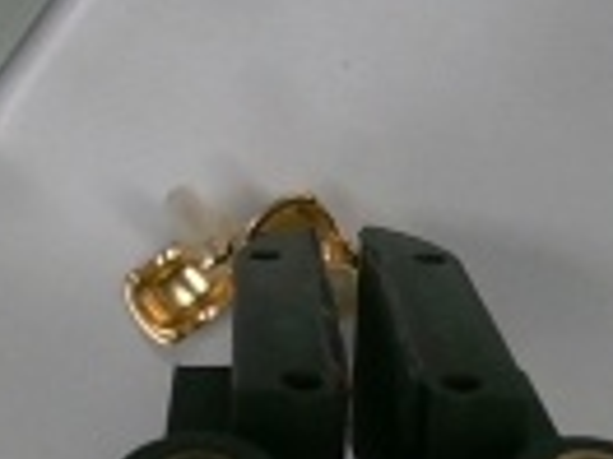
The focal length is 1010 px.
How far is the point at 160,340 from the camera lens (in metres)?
0.113

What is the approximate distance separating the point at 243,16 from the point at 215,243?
0.025m

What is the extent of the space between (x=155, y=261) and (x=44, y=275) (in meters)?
0.014

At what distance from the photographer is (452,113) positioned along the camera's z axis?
0.113 meters

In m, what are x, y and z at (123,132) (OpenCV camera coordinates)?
(-0.021, -0.011, 0.113)

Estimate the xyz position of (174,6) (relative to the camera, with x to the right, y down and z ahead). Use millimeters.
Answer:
(-15, -24, 112)

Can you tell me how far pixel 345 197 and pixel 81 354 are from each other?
0.117ft

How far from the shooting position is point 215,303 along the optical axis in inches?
4.42

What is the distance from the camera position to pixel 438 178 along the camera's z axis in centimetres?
11.3

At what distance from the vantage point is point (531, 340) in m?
0.115

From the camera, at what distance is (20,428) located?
0.385ft

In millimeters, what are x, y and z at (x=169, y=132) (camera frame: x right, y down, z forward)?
(-15, -11, 113)

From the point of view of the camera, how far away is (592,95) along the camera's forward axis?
0.368 feet

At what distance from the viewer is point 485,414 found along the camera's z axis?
0.072 m

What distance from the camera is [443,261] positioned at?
3.64 inches
